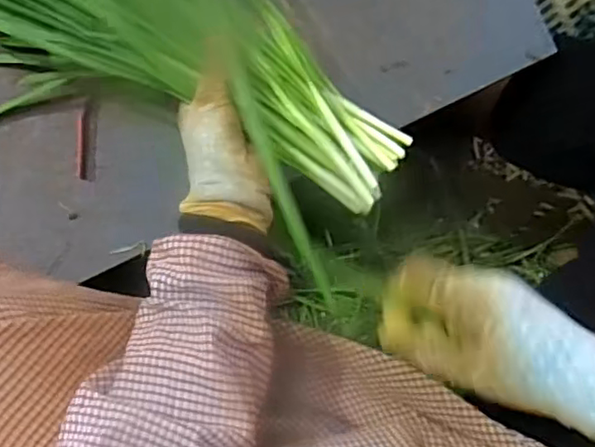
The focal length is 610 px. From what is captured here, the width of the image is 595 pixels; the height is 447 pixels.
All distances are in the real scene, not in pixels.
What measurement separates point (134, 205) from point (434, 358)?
295 mm

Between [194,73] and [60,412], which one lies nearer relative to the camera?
[60,412]

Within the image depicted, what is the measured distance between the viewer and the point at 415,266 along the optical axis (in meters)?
0.40

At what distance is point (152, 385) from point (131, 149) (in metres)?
0.25

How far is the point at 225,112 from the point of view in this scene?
1.453 ft

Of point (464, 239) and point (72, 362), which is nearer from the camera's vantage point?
point (72, 362)

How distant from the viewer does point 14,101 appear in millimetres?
520

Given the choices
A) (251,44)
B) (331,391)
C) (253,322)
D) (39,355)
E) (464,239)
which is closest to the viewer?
(39,355)

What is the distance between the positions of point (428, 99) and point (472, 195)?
337 mm

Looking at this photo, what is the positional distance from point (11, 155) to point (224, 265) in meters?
0.26

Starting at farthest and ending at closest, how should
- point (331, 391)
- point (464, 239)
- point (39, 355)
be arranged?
point (464, 239)
point (331, 391)
point (39, 355)

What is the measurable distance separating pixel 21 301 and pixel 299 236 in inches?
7.70

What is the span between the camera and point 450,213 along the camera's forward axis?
0.89 m

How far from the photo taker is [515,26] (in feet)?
2.02

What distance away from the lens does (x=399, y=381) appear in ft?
1.58

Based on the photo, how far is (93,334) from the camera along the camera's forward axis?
0.40 meters

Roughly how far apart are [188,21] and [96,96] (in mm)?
122

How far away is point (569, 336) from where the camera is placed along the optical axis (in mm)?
383

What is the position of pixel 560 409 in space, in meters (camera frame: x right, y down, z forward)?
(0.143, 0.107, 0.373)

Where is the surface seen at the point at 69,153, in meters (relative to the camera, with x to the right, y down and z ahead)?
(-0.207, -0.064, 0.527)

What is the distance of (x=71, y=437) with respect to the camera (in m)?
0.34

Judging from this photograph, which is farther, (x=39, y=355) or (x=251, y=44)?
(x=251, y=44)

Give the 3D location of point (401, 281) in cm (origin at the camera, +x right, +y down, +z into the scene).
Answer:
(6.1, 3.8, 40.2)
